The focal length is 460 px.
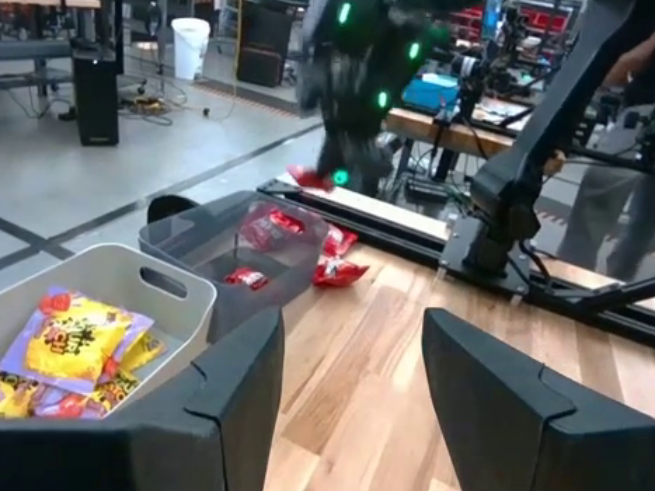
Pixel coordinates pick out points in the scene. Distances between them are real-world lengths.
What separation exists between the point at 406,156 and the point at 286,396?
2.513 meters

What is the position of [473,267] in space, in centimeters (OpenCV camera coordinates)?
(21.0, 3.1, 65.9)

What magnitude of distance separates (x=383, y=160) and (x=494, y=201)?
0.189 meters

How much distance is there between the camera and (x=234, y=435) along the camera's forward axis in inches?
2.42

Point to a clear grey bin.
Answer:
[164, 288]

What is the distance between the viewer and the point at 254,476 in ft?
0.247

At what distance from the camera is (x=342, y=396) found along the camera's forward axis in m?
0.432

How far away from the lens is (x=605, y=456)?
0.050 meters

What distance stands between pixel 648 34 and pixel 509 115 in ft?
4.455

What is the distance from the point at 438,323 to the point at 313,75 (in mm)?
419

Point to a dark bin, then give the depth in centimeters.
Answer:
[199,237], 59.2 centimeters

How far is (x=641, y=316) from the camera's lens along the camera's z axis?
25.14 inches

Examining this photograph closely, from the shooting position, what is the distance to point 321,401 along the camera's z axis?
16.63 inches

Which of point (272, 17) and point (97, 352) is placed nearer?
point (97, 352)

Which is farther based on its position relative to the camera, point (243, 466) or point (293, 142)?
point (293, 142)

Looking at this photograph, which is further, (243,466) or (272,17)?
(272,17)

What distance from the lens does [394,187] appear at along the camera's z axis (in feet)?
8.991

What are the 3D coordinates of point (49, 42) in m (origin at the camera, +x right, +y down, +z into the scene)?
(-1.998, -1.459, 3.213)

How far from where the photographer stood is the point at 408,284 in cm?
63.3
